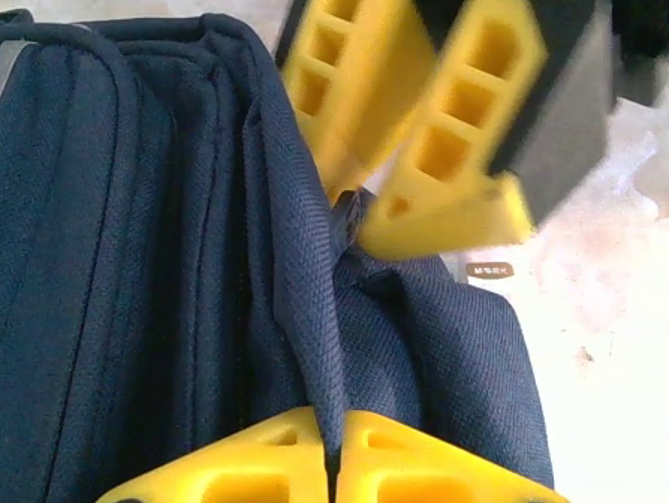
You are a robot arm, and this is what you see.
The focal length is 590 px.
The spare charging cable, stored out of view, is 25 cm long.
Distance between the spot at x=668, y=401 and the spot at x=92, y=255 please
Report lengths in cm. Leave out the unit.
24.1

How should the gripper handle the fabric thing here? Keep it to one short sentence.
Pinch a raised fold or edge firmly and lift slowly so the cloth doesn't slip or snag.

Estimate the distance between the camera and the spot at x=63, y=499. Report lengths in cm. Leave out the unit.
10.7

Can you tell how far the spot at x=358, y=304 is from the camera? Report lengths in cm. Leave out the unit.
13.5

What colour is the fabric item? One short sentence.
The fabric is dark navy blue.

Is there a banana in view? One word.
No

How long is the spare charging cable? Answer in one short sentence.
The spare charging cable is 25 cm long.

